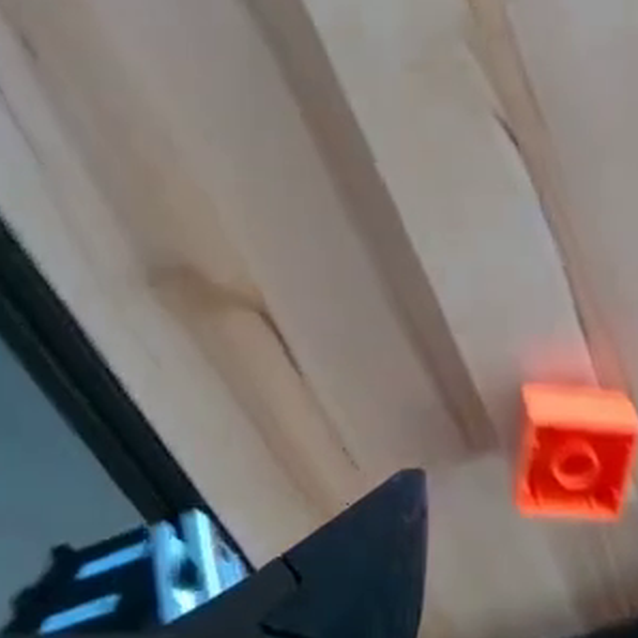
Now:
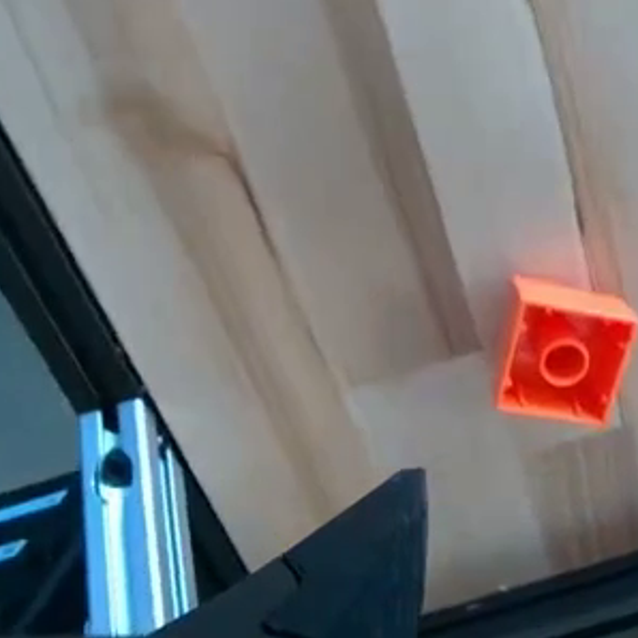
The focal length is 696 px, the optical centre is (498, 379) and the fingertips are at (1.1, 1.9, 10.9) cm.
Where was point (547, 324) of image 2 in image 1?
[557, 439]
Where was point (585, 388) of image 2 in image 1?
[598, 488]
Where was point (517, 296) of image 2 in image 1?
[527, 413]
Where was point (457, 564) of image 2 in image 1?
[495, 626]
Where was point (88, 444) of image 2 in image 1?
[160, 549]
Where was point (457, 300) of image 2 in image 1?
[475, 408]
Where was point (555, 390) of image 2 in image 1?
[570, 492]
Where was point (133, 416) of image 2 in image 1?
[196, 527]
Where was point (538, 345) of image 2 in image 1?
[551, 456]
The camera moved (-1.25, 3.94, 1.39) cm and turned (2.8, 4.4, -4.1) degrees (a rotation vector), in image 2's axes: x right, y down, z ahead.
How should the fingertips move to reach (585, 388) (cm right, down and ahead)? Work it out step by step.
In image 1: (598, 488)
Lens distortion: small
With the camera's turn undone = (598, 488) rotated by (-2.8, -4.4, 4.1) degrees = (535, 527)
Parallax in y = 527 - 388 = 139 px
Pixels from centre = 527 - 379 = 148 px
Depth = (focal length * move down - pixels from centre * move ahead) / parallax = (696 * 3.94 - 148 * 1.39) / 139 = (2742.24 - 205.72) / 139 = 2536.52 / 139 = 18.2 cm
Right of the camera = (x - centre x) * depth / focal length = (585 - 498) * 18.2 / 696 = 2.3 cm
Down from the camera = (y - centre y) * depth / focal length = (388 - 379) * 18.2 / 696 = 0.2 cm
From the fingertips = (right, down, depth) - fingertips = (2.3, 0.2, 18.2) - (1.1, 1.9, 10.9) = (1.2, -1.7, 7.3) cm
Between the fingers? no
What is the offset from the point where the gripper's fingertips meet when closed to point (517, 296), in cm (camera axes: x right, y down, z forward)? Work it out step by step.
In image 1: (527, 413)
Lens distortion: small
With the camera's turn undone = (527, 413) rotated by (-2.8, -4.4, 4.1) degrees = (470, 447)
Parallax in y = 447 - 296 = 151 px
Pixels from centre = 447 - 379 = 68 px
Depth = (focal length * move down - pixels from centre * move ahead) / parallax = (696 * 3.94 - 68 * 1.39) / 151 = (2742.24 - 94.52) / 151 = 2647.72 / 151 = 17.5 cm
Right of the camera = (x - centre x) * depth / focal length = (517 - 498) * 17.5 / 696 = 0.5 cm
Down from the camera = (y - centre y) * depth / focal length = (296 - 379) * 17.5 / 696 = -2.1 cm
From the fingertips = (right, down, depth) - fingertips = (0.5, -2.1, 17.5) - (1.1, 1.9, 10.9) = (-0.6, -4.0, 6.6) cm
Between the fingers? no
